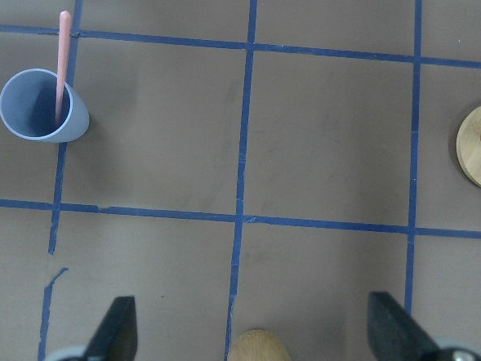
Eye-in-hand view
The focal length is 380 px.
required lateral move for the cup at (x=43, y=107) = left
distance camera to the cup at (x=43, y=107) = 487 millimeters
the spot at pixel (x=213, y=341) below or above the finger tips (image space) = below
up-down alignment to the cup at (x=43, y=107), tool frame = up 102 millimeters
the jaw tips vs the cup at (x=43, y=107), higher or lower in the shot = lower
